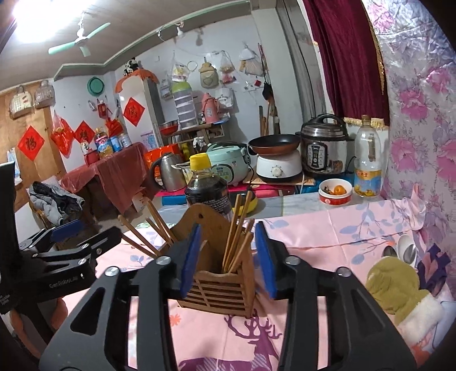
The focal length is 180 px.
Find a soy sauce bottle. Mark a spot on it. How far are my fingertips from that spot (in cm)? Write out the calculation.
Where the fingertips would meet: pixel (229, 231), depth ≈ 12.9 cm
Soy sauce bottle: pixel (206, 187), depth ≈ 27.2 cm
Forward = object depth − fingertip depth = 27.2 − 12.9 = 14.3 cm
Right of the fingertips ≈ -3.5 cm
Down from the fingertips ≈ -2.9 cm
Distance = √(forward² + right² + down²) = √(14.3² + (-3.5)² + (-2.9)²) = 15.0 cm
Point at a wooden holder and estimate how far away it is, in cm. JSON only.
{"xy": [228, 292], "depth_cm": 22.6}
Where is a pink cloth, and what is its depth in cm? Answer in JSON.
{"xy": [312, 245], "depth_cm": 36.3}
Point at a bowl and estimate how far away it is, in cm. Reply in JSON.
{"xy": [333, 200], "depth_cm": 46.3}
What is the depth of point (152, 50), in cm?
194.3
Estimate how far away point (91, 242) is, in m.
0.108
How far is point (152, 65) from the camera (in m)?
2.050
